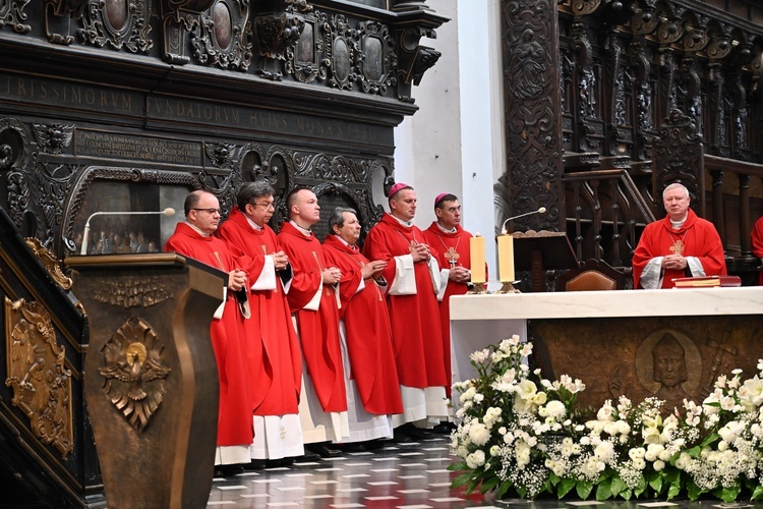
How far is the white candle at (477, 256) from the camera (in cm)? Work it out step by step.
Edge pixels: (477, 235), (478, 283)
Actual span ≈ 30.7 cm
Span in pixels = √((478 - 477)² + (283 - 235)²) = 48 px
Focal length ≈ 2450 px
Distance from the camera = focal length × actual span / span in pixels = 2450 × 30.7 / 48 = 1567.0 cm
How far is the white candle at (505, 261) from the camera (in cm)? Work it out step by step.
Edge pixels: (505, 234), (507, 282)
Actual span ≈ 30.3 cm
Span in pixels = √((507 - 505)² + (282 - 234)²) = 48 px
Distance from the camera = focal length × actual span / span in pixels = 2450 × 30.3 / 48 = 1546.6 cm
